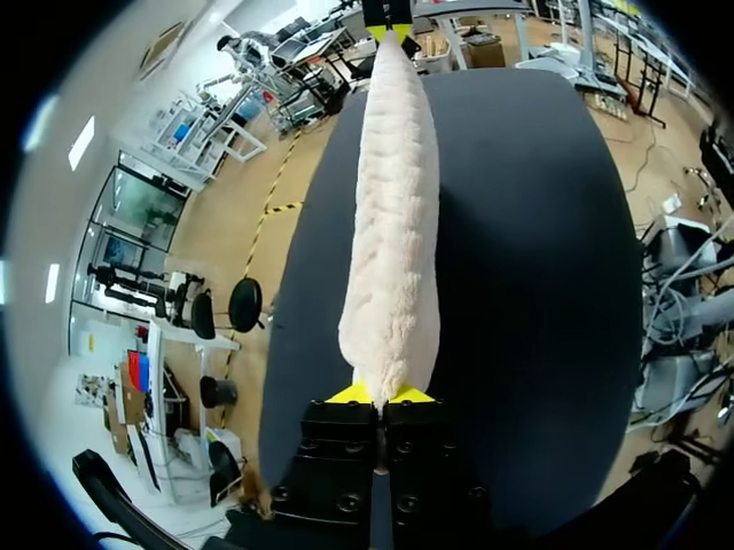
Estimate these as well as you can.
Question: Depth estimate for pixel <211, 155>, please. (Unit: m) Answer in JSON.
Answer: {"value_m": 2.71}

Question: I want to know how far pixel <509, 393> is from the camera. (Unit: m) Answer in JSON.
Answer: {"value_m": 0.26}

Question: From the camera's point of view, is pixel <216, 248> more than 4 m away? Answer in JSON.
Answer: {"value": false}

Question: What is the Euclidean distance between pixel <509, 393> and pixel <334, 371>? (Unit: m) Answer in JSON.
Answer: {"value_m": 0.28}

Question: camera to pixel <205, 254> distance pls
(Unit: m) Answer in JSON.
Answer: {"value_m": 2.28}

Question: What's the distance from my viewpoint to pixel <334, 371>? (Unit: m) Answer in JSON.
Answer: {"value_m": 0.39}

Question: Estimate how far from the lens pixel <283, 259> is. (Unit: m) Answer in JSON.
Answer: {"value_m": 1.60}

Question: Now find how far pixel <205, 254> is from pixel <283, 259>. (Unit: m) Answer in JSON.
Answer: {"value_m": 1.50}

